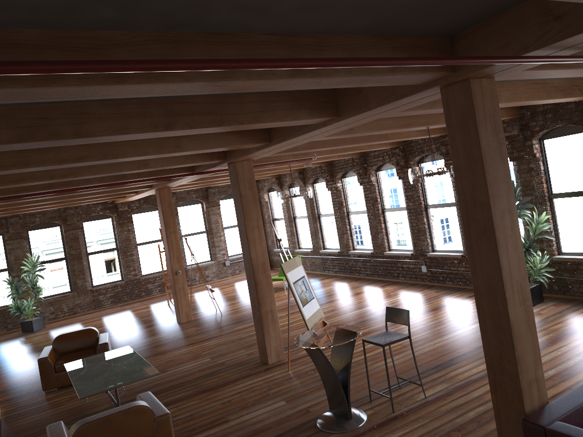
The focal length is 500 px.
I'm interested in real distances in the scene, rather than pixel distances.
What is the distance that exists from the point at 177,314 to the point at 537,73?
369 inches

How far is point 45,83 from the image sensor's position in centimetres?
231

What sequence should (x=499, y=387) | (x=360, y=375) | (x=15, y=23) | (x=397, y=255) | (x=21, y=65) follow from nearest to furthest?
1. (x=21, y=65)
2. (x=15, y=23)
3. (x=499, y=387)
4. (x=360, y=375)
5. (x=397, y=255)

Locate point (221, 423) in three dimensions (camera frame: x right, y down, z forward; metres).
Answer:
(-0.81, 2.62, 5.77)

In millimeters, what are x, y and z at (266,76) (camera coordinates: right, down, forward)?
(-141, -676, 2873)

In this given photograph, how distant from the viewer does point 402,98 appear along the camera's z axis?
4.15m

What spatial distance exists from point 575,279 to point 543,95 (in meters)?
3.42

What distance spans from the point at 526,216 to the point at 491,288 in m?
4.96

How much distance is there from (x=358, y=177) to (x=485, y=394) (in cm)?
775

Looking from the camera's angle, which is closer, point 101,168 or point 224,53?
point 224,53

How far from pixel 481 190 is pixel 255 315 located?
475cm

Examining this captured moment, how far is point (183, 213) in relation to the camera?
1673cm

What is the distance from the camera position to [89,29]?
2.42 m

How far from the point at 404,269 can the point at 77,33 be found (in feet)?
34.1

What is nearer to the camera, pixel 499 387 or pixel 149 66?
pixel 149 66

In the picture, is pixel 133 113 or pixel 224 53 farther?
pixel 133 113

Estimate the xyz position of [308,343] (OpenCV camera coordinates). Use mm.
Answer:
(178, 1522, 5156)

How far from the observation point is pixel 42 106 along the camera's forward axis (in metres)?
3.63

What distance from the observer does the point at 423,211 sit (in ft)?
36.5

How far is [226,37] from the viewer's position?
277 centimetres

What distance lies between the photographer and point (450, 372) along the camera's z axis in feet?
20.1

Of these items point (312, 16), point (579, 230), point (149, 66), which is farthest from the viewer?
point (579, 230)

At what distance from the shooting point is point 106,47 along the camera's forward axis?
2450mm
